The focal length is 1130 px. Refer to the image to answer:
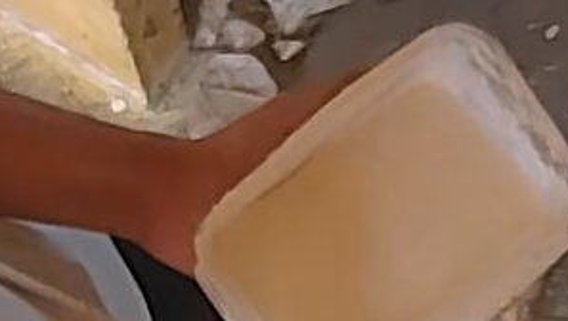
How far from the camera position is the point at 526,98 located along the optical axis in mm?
517

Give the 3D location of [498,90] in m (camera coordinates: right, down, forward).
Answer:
(0.099, -0.032, 0.520)

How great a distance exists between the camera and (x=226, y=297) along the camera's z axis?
1.614 ft

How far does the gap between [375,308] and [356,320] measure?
10 millimetres

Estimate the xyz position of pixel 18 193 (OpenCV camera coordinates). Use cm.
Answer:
(-12.1, 1.5, 51.8)

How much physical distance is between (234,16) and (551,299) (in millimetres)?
582

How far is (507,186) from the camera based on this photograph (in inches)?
21.64

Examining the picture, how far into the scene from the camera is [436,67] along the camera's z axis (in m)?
0.526

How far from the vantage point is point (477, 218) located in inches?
21.25

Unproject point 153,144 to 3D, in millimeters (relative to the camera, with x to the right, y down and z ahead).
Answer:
(-59, -7, 520)

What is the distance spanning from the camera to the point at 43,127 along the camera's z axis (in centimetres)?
51.3

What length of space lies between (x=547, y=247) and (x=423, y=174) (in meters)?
0.076

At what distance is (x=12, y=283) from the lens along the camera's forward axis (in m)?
0.503

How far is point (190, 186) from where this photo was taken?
1.701 ft

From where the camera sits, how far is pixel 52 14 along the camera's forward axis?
134.0 cm

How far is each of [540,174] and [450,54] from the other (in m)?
0.072
